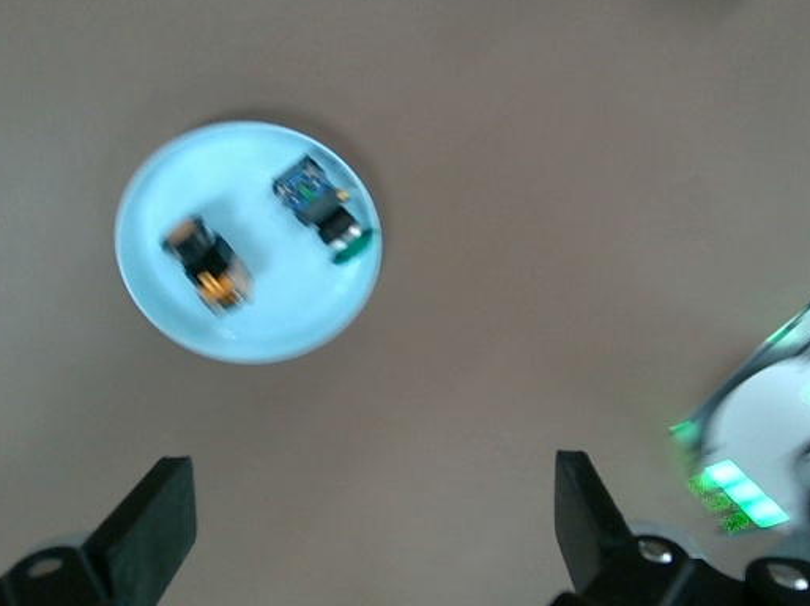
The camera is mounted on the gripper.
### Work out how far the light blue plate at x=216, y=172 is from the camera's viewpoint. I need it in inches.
I'd say 17.0 in.

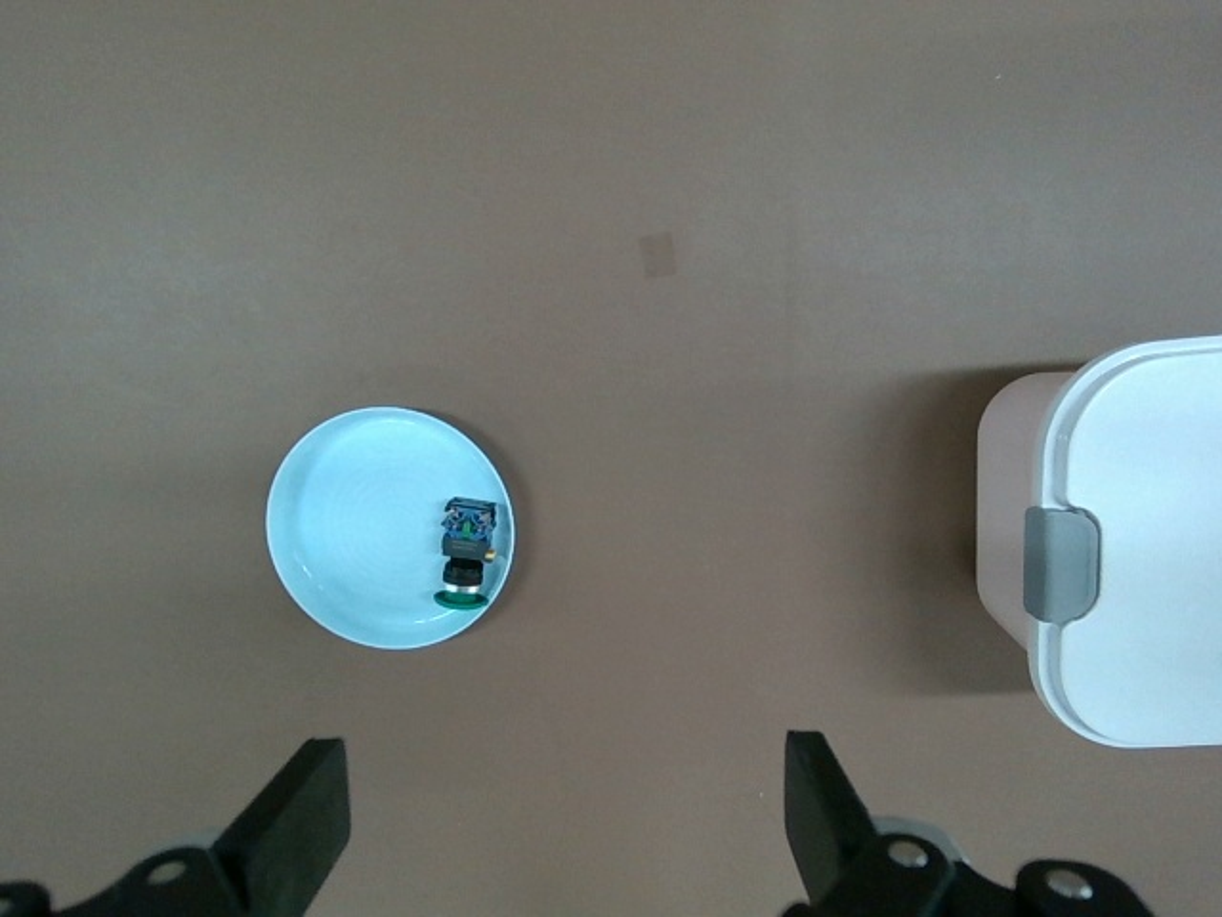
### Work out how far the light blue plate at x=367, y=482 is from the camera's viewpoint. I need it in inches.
I'd say 21.9 in.

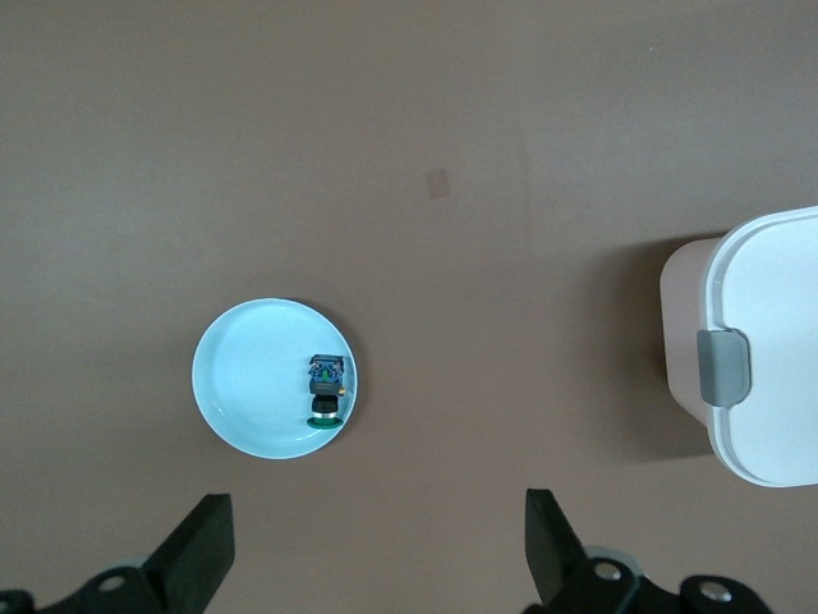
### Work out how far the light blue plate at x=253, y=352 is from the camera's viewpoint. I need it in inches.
I'd say 22.1 in.

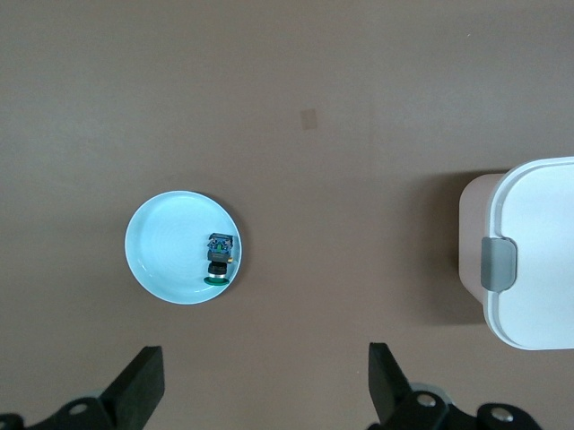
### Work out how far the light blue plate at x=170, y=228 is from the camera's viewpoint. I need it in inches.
I'd say 21.9 in.

